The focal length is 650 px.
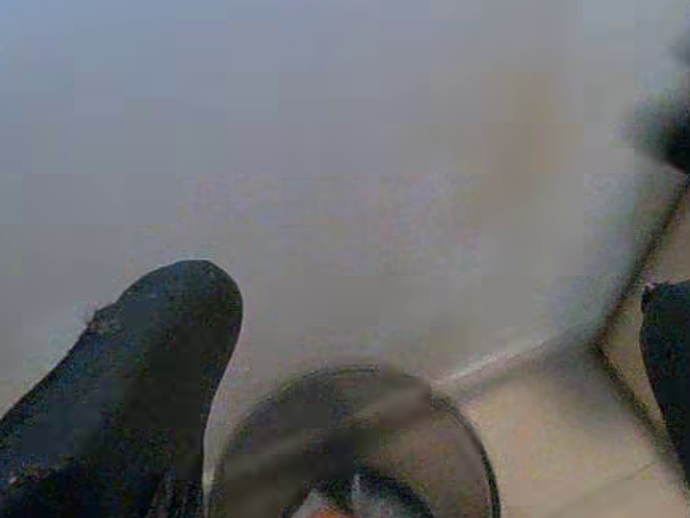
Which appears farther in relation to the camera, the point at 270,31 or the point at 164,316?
the point at 270,31

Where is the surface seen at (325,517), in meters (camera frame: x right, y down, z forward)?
(-0.021, 0.289, 0.732)

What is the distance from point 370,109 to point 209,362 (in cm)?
32.5

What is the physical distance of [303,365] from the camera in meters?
0.606

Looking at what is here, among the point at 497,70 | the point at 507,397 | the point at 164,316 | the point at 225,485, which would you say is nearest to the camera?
the point at 164,316

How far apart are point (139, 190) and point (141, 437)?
32.1cm

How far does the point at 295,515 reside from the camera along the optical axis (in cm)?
73.6

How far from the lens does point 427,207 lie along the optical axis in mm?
504

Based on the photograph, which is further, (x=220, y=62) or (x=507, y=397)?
(x=507, y=397)

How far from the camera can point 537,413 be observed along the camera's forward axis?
86.5 centimetres

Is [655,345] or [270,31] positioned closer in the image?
[655,345]

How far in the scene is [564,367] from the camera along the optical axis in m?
0.903

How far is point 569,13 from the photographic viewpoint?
0.405 metres

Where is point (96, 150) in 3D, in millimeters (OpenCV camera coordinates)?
(-128, -56, 341)

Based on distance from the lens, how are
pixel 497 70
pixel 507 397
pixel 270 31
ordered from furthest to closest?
pixel 507 397 → pixel 497 70 → pixel 270 31

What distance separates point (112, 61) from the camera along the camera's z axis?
11.98 inches

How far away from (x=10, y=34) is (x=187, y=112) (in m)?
0.090

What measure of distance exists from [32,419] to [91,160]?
0.303 meters

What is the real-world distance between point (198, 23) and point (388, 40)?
108 mm

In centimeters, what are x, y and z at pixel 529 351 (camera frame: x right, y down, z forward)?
(24.2, 12.2, 84.1)

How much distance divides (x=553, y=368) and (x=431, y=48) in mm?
640

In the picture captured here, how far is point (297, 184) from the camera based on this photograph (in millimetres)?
422

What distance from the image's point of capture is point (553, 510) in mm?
797
